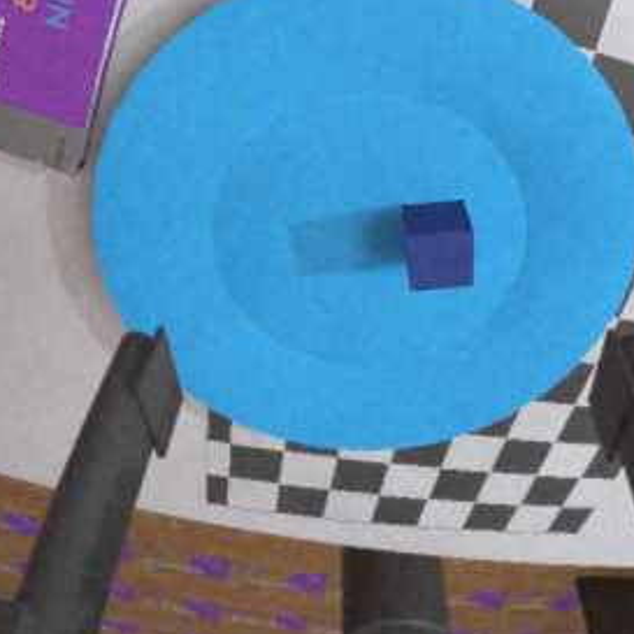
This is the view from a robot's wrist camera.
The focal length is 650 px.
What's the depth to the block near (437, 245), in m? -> 0.245 m.
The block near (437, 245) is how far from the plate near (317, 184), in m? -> 0.056 m.
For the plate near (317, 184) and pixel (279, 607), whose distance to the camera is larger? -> Pixel (279, 607).
